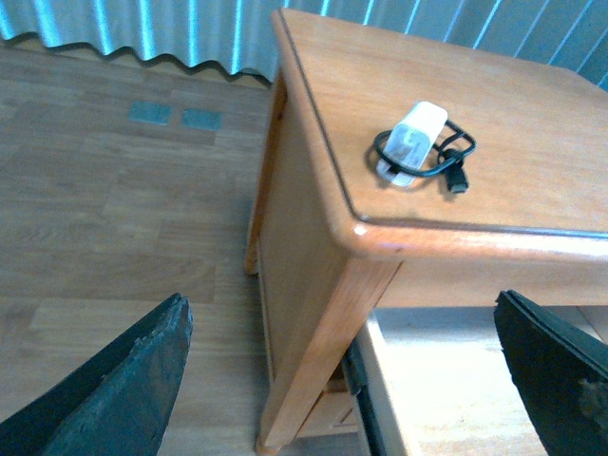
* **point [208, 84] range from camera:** 58.0 inches
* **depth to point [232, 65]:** 60.8 inches
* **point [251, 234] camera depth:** 29.0 inches
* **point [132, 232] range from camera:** 33.2 inches
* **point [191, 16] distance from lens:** 54.7 inches
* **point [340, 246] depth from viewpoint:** 8.4 inches
